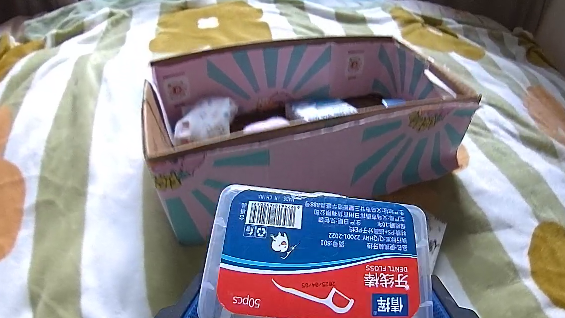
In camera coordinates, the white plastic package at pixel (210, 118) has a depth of 29.7 centimetres.
